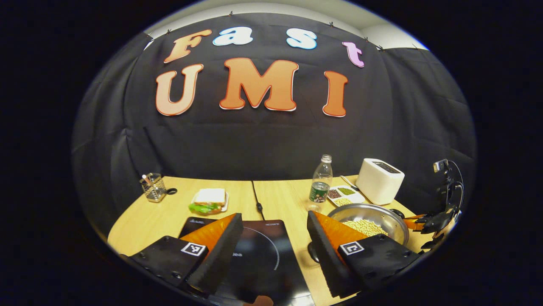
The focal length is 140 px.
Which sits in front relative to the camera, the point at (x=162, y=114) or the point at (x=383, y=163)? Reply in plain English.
The nearer one is the point at (x=383, y=163).
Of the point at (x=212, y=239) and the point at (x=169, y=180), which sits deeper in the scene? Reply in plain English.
The point at (x=169, y=180) is further away.
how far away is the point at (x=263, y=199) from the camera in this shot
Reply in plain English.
Maybe 19 inches.
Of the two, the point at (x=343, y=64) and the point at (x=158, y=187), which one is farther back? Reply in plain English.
The point at (x=343, y=64) sits farther back.
